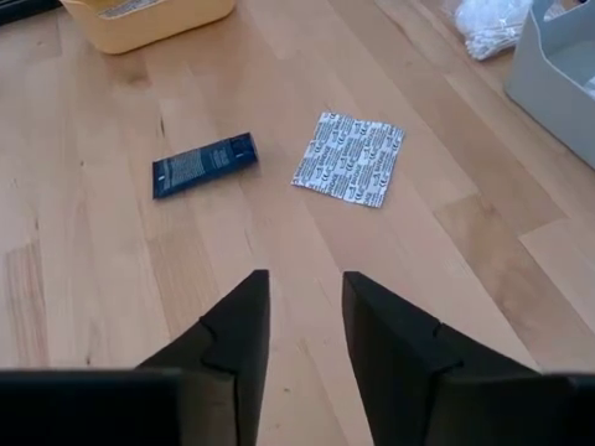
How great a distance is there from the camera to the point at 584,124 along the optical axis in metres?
0.339

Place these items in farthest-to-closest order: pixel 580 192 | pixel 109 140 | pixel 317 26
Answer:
pixel 317 26
pixel 109 140
pixel 580 192

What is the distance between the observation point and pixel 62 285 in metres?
0.328

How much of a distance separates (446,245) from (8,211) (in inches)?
15.80

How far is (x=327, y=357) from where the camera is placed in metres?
0.291

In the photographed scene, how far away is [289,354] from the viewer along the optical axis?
0.292 meters

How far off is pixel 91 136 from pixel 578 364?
1.524ft

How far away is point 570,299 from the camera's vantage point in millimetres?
303

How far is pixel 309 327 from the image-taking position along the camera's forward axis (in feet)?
0.989

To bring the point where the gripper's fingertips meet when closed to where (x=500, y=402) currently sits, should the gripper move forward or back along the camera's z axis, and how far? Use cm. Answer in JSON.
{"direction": "back", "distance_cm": 6.3}

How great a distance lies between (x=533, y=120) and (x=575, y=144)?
4.4cm

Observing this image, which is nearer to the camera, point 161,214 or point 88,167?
point 161,214

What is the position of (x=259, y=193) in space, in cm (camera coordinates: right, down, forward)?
(-3.5, -2.6, 36.2)

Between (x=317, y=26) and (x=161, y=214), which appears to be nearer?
(x=161, y=214)

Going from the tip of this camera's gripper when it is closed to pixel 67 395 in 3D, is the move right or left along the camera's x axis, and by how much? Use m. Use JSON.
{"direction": "left", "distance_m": 0.023}

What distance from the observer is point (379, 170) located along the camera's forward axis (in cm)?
36.5

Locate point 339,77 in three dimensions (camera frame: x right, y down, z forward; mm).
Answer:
(43, -155, 429)

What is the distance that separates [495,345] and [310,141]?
22.8 cm

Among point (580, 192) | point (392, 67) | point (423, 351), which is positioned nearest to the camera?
point (423, 351)

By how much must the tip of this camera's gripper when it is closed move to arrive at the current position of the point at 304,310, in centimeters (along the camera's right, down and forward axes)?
(0.1, 4.8, 19.9)

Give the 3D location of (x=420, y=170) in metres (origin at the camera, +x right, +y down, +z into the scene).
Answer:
(0.109, -0.047, 0.366)

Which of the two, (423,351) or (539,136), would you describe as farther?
(539,136)

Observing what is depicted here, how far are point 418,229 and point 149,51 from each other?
1.223 ft

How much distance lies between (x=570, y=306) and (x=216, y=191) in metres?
0.293

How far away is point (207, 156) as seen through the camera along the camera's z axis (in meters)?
0.361

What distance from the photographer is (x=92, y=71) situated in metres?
0.459

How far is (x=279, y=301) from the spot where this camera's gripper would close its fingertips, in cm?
20.8
